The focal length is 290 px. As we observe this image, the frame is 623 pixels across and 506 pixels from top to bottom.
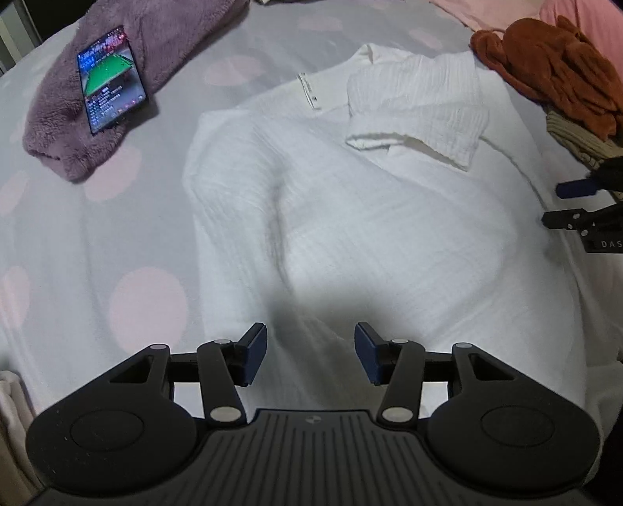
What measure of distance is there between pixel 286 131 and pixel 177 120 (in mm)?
117

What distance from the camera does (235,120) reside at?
25.2 cm

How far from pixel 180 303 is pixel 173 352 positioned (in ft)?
0.11

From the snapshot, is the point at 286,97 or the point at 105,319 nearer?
the point at 105,319

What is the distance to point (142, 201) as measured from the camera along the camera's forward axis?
21.9 cm

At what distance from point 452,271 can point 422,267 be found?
0.03 metres

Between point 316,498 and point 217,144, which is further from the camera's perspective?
point 217,144

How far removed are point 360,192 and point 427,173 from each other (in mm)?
70

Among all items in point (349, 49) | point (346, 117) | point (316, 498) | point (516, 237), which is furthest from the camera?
point (349, 49)

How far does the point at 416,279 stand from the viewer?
0.673 ft

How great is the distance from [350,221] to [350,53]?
0.25 m

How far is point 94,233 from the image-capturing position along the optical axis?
206 mm

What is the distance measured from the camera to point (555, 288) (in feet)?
0.68

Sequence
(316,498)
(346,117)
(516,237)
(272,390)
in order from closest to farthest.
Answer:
(316,498)
(272,390)
(516,237)
(346,117)

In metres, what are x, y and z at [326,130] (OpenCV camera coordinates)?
(0.014, -0.113, 0.254)

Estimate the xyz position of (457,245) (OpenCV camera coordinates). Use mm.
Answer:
(118, -6, 216)

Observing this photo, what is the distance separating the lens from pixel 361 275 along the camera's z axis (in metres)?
0.20

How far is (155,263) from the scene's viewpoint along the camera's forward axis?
0.658 feet

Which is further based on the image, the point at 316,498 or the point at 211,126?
the point at 211,126

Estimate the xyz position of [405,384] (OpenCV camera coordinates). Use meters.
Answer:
(0.026, 0.036, 0.072)

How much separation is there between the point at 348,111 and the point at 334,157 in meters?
0.07

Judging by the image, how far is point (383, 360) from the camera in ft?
0.32

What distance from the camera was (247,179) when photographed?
0.23m
